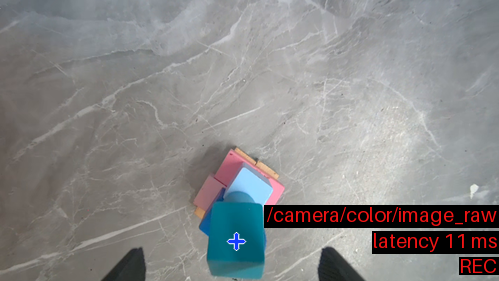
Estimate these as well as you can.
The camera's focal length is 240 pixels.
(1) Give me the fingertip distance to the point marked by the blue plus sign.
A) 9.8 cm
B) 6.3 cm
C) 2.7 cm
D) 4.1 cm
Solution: D
